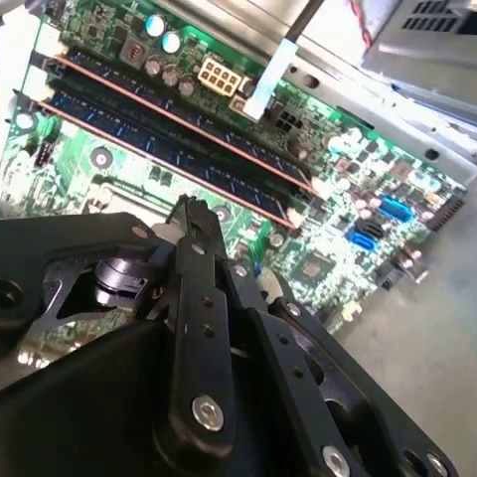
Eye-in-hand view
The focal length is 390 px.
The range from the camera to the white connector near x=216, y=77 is 7 inches.
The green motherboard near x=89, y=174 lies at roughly 9 inches from the camera.
